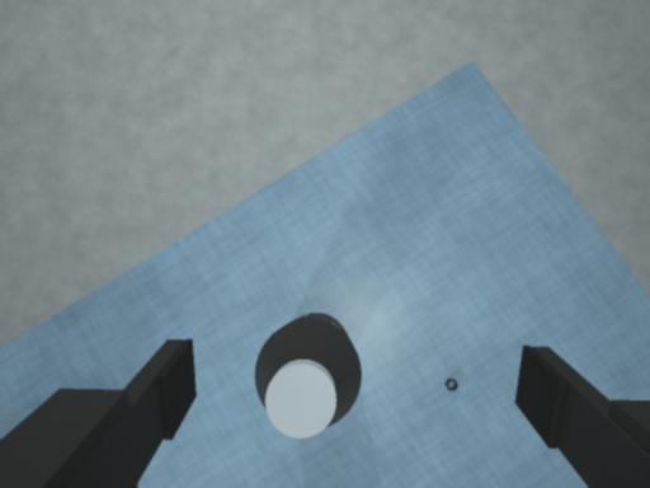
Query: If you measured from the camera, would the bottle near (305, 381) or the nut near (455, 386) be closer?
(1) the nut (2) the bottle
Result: 2
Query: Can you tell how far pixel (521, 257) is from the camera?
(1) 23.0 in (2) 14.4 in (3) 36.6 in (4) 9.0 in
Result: 2
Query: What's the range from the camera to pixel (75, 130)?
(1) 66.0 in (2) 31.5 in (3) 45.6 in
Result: 3
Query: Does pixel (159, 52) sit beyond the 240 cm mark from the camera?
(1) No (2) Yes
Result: 1
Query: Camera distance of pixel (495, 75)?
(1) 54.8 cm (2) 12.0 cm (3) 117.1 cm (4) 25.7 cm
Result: 3
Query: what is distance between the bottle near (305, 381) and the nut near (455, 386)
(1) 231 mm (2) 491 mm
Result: 1
